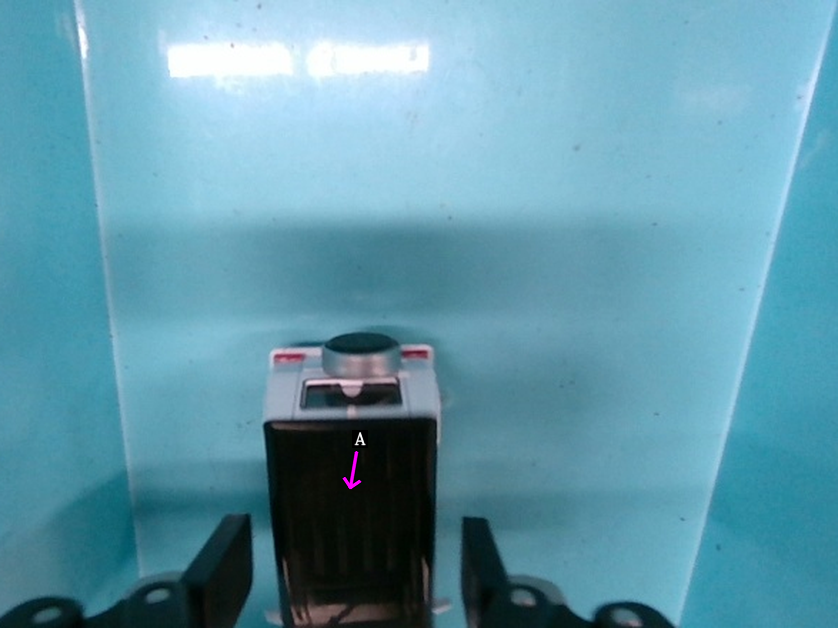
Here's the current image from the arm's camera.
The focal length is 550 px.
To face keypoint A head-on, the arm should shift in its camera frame up.
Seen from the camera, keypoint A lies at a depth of 15 centimetres.
